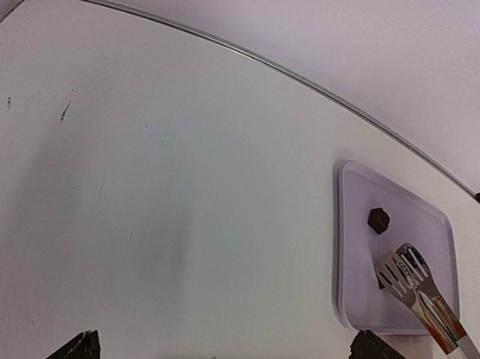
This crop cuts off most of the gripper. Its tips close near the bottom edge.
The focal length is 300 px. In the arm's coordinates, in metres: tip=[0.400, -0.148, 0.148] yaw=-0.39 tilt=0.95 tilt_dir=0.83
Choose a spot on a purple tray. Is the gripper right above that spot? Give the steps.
Purple tray: pixel (351, 259)
Going straight down, the gripper lands at: (147, 337)
Offset right in the picture ≈ 0.221 m
Offset up in the picture ≈ 0.080 m
Picture right, in the arm's axes = (cos(yaw), sin(yaw)) = (cos(-0.39), sin(-0.39)) = (0.925, -0.380)
Picture up, in the arm's axes = (-sin(yaw), cos(yaw)) = (0.380, 0.925)
Move = offset right × picture right + offset up × picture up = 0.221 × (0.925, -0.380) + 0.080 × (0.380, 0.925) = (0.235, -0.010) m
New position = tip + move = (0.400, -0.148) + (0.235, -0.010) = (0.635, -0.158) m
Length of the move = √(0.235² + (-0.010)²) = 0.235 m
Lined up (within 0.02 m)? 0.235 ≥ 0.02, so no
